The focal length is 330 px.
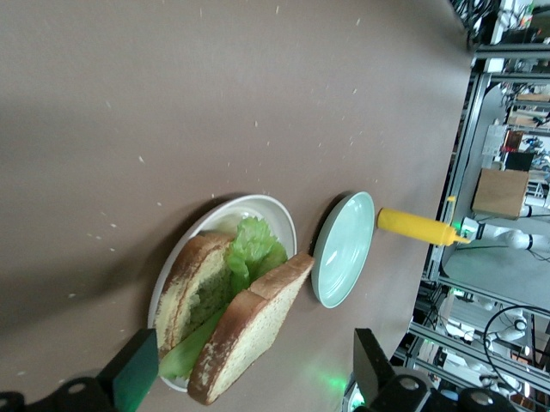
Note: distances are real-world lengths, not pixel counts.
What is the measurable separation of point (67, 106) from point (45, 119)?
14 millimetres

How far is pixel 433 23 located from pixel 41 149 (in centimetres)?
76.6

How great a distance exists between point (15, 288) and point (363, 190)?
51.4cm

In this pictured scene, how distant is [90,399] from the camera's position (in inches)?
3.83

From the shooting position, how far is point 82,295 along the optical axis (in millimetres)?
221

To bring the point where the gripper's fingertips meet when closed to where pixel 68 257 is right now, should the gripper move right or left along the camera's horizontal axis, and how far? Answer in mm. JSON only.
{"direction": "left", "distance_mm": 122}

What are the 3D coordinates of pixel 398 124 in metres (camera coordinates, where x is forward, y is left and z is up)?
(0.659, -0.239, 0.169)

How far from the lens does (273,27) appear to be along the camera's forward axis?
30.6 centimetres

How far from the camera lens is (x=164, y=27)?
221 millimetres

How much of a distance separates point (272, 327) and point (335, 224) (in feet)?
0.856

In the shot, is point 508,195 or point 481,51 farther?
point 508,195

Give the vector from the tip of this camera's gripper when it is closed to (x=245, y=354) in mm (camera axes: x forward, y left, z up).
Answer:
(80, 14, -45)

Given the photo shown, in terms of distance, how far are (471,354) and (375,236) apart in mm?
1042

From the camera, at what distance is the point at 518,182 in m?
2.521

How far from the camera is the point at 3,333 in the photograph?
189 millimetres

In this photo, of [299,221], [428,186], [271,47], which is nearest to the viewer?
[271,47]

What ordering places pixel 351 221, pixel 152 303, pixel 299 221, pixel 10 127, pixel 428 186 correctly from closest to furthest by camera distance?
1. pixel 10 127
2. pixel 152 303
3. pixel 299 221
4. pixel 351 221
5. pixel 428 186

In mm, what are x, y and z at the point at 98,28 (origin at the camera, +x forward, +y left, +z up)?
(190, 103, 104)

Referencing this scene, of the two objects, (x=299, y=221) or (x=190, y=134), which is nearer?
(x=190, y=134)

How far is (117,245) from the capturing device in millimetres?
233

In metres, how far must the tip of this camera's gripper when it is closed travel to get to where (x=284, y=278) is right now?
0.103

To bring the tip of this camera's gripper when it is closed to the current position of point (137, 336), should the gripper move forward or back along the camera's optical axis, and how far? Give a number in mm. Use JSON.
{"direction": "back", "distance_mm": 26}

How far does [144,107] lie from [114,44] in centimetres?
4.1

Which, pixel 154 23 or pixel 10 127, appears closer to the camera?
pixel 10 127

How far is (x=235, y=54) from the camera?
0.907ft

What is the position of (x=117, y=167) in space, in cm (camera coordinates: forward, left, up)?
(21.9, 10.6, 2.8)

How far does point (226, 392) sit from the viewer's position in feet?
1.293
